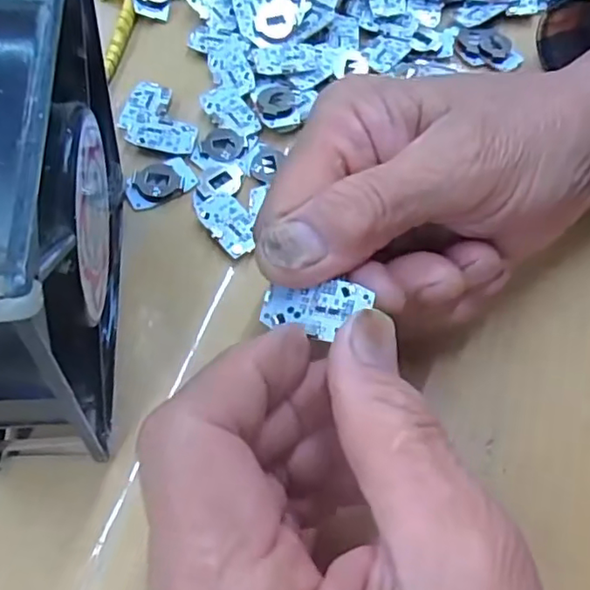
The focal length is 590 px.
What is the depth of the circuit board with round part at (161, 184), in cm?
25.4
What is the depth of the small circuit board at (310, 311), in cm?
16.3
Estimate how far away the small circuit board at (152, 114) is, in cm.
26.8
